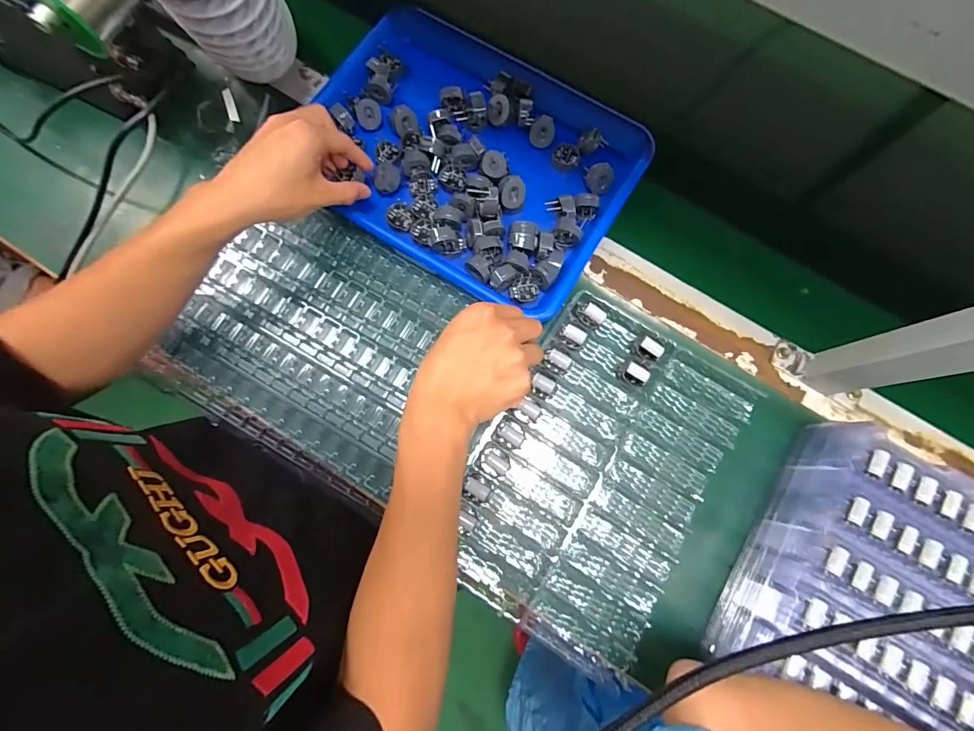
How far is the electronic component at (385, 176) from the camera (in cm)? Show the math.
Edge pixels: (386, 161), (386, 195)
True size ≈ 3.4 cm
Size in pixels = 195 - 161 = 34 px
Focal length ≈ 430 px
Distance = focal length × true size / size in pixels = 430 × 3.4 / 34 = 43.0 cm
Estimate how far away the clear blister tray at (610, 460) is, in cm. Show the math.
Edge pixels: (658, 332), (515, 622)
True size ≈ 29.6 cm
Size in pixels = √((658 - 515)² + (622 - 332)²) = 323 px
Distance = focal length × true size / size in pixels = 430 × 29.6 / 323 = 39.4 cm
